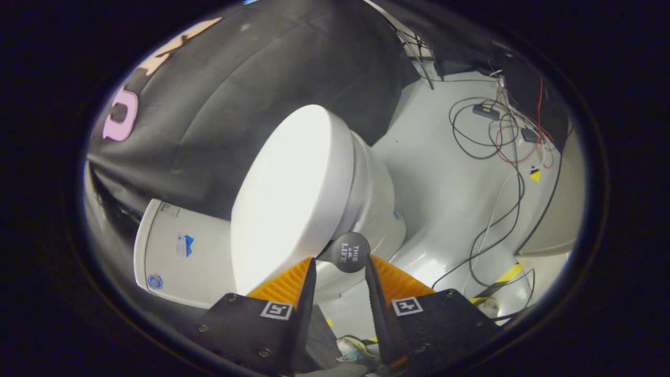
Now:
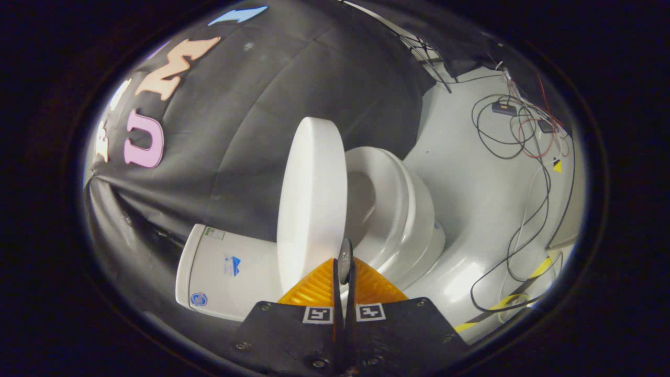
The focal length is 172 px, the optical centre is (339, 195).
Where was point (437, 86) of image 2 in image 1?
[421, 82]
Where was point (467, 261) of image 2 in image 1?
[427, 256]
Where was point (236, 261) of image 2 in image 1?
[189, 240]
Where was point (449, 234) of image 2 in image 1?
[410, 227]
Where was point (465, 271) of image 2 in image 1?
[424, 267]
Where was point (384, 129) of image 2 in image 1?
[356, 115]
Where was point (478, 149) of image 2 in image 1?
[451, 145]
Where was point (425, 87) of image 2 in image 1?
[408, 81]
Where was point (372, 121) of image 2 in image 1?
[344, 105]
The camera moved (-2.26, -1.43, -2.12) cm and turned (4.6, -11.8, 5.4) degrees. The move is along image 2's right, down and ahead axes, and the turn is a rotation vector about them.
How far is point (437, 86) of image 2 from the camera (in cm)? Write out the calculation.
Match in image 1: (421, 82)
Lens distortion: too large to triangulate
Estimated depth ≈ 53.1 cm
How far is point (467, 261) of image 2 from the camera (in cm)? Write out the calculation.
Match in image 1: (427, 256)
Lens distortion: too large to triangulate
Estimated depth ≈ 30.4 cm
